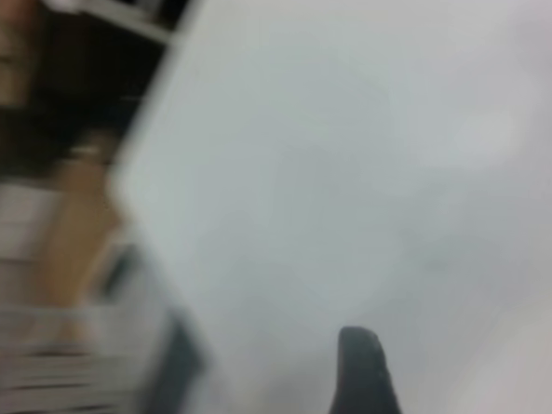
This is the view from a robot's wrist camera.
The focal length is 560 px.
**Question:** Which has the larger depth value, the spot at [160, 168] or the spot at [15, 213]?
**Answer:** That's the spot at [15, 213].

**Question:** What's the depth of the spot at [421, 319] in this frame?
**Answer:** About 326 mm.

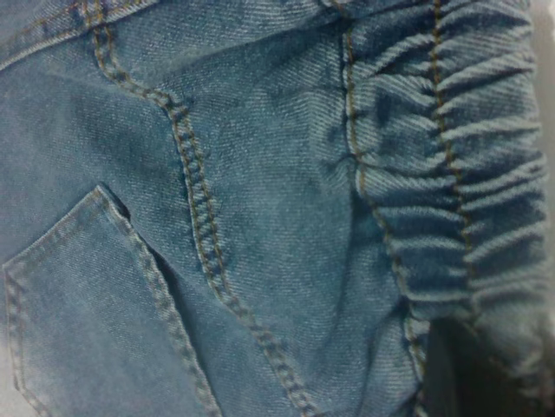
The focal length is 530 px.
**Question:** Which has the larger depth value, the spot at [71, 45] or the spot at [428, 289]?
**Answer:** That's the spot at [71, 45].

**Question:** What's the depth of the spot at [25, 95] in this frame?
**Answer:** About 200 mm.

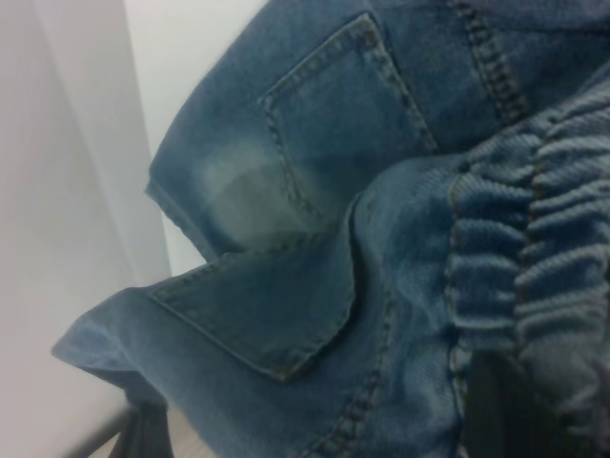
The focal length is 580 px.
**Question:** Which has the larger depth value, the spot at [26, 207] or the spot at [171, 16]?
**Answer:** That's the spot at [26, 207].

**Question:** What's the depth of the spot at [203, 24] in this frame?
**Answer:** About 329 mm.

